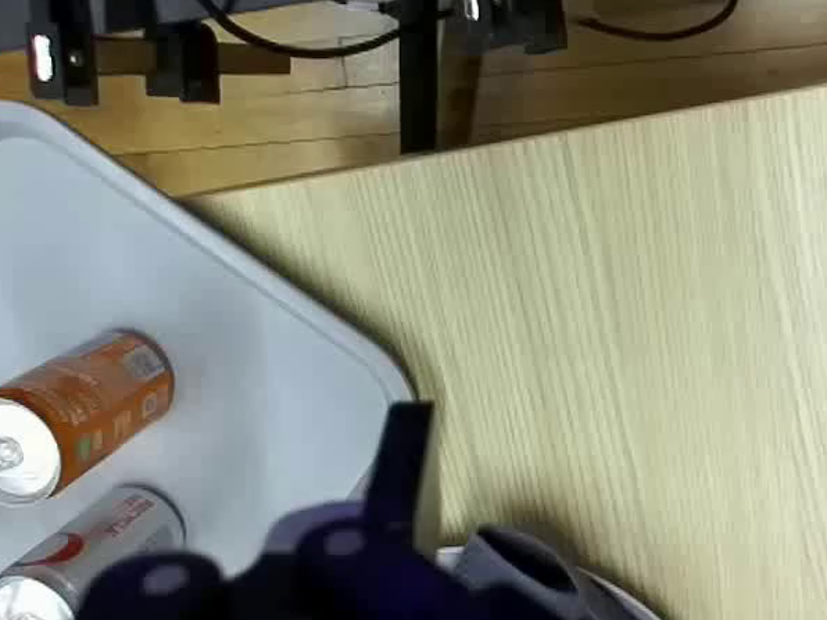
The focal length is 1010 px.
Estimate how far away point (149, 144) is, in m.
1.32
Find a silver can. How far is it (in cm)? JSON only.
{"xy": [132, 524], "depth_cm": 54.4}
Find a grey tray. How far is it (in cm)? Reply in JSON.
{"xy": [40, 251], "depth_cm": 55.0}
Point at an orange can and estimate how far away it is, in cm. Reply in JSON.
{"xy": [46, 425], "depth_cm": 45.8}
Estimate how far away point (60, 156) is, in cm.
53.3
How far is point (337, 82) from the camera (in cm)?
125.3
